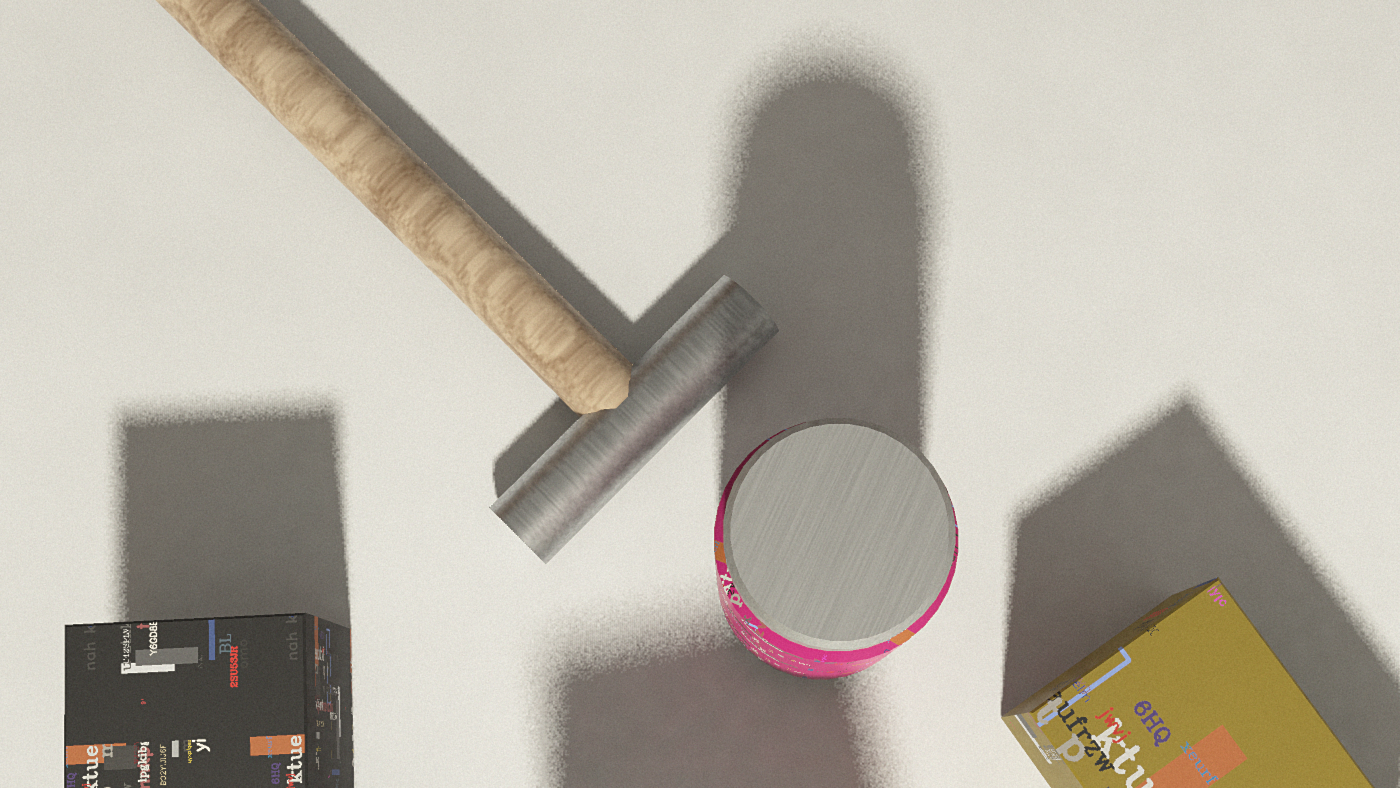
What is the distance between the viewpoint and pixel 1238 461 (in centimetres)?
71.0

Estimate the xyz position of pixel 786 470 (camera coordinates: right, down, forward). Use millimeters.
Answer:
(23, 21, 570)

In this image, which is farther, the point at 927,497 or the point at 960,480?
the point at 960,480

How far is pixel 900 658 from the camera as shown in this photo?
2.299ft

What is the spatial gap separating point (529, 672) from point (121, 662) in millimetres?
138

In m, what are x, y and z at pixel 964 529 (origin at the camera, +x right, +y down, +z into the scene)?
(0.089, 0.045, 0.708)

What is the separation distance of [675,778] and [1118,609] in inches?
6.20

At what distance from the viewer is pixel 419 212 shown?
70.4 centimetres

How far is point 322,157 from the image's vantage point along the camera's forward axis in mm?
715

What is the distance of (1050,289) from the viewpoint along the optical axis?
0.722 m

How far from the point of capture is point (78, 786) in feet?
2.038

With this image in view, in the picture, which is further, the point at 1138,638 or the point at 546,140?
the point at 546,140

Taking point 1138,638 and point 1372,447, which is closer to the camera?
point 1138,638

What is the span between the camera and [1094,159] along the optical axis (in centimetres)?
72.9

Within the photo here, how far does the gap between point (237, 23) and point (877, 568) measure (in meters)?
0.308

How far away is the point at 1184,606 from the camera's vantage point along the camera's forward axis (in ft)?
2.076

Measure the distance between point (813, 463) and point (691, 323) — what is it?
0.138 meters

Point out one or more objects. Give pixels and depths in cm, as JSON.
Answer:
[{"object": "jar", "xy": [833, 547], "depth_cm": 56.6}]
